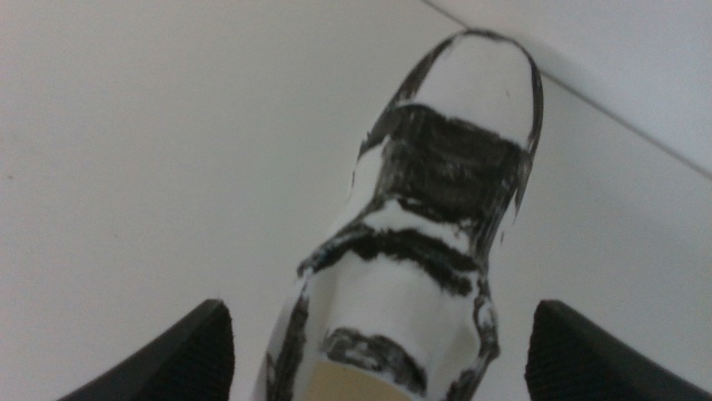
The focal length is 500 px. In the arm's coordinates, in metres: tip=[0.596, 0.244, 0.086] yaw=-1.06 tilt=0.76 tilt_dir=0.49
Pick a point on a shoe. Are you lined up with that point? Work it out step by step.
Shoe: pixel (386, 326)
Going straight down, the gripper lands at: (379, 338)
Gap right in the picture ≈ 0.000 m
Gap up in the picture ≈ 0.001 m
Picture right, in the arm's axes = (cos(yaw), sin(yaw)) = (cos(-1.06), sin(-1.06)) = (0.489, -0.872)
Picture up, in the arm's axes = (-sin(yaw), cos(yaw)) = (0.872, 0.489)
Move = gap right * picture right + gap up * picture up = 0.000 * (0.489, -0.872) + 0.001 * (0.872, 0.489) = (0.001, 0.000) m
Goal = tip + move = (0.596, 0.244) + (0.001, 0.000) = (0.597, 0.244) m
Length of the move = sqrt(0.001^2 + 0.000^2) = 0.001 m
Lined up (within 0.02 m)? 0.001 < 0.02, so yes
